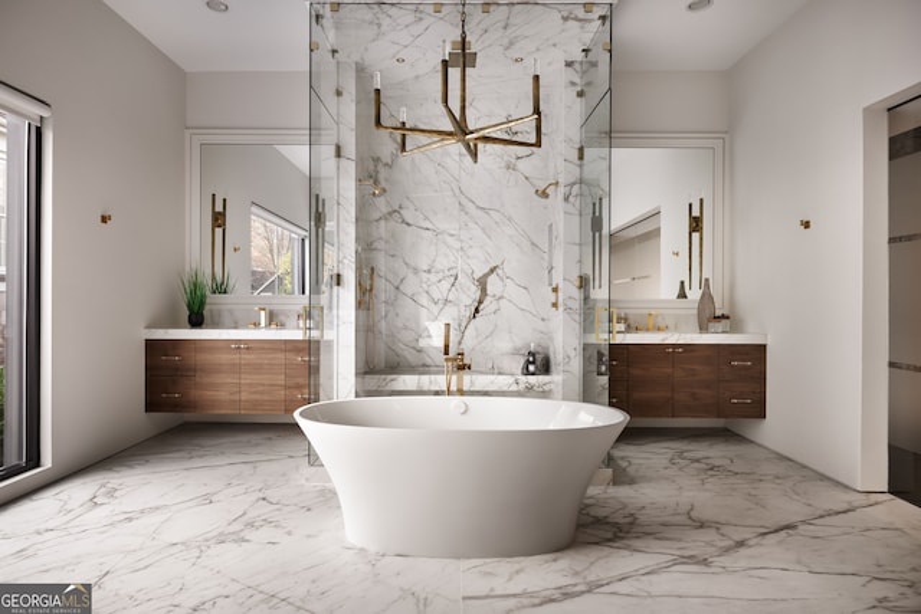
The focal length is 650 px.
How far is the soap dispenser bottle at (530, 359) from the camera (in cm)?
445.7
